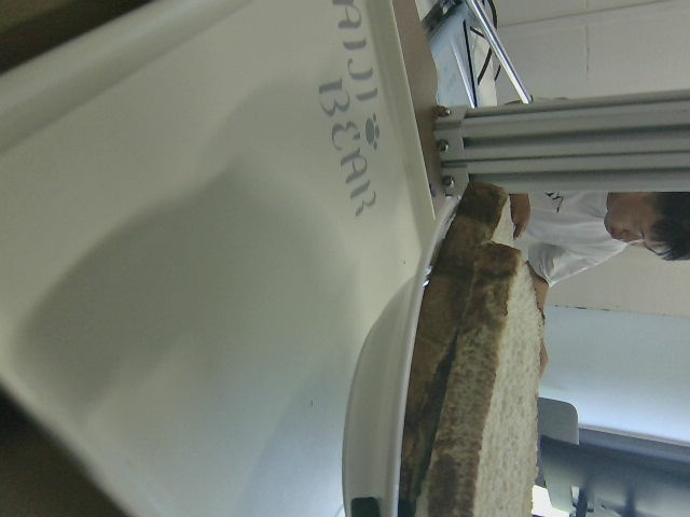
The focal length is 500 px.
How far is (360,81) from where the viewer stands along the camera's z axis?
0.258 m

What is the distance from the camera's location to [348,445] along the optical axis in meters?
0.123

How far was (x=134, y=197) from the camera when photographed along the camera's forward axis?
141mm

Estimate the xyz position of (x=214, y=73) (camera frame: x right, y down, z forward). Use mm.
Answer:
(-44, -63, 168)

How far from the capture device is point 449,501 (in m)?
0.100

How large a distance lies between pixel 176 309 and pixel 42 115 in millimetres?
65

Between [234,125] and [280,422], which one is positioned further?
[280,422]

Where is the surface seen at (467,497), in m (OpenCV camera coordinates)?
(0.024, 0.047, 0.100)

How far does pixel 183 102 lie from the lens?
15.6cm

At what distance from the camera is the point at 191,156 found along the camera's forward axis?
160 mm

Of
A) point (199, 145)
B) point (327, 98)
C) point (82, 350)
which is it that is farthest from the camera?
point (327, 98)

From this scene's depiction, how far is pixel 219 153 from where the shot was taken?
0.563 feet

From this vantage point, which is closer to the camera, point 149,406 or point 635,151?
point 149,406

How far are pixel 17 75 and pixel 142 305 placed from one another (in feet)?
0.215

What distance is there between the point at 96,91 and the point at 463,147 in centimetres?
28.2

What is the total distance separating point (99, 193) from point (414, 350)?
0.091 meters

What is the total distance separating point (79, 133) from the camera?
0.126 m

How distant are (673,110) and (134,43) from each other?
312mm

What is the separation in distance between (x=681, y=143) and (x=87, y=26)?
33.2cm

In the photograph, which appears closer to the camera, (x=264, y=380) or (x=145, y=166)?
(x=145, y=166)

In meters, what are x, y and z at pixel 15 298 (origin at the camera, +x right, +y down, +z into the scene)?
(-0.076, 0.009, 0.115)

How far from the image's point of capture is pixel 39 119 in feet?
0.386

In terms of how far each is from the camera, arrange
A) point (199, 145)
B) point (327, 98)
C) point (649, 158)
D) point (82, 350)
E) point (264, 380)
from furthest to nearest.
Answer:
point (649, 158) > point (327, 98) > point (264, 380) > point (199, 145) > point (82, 350)
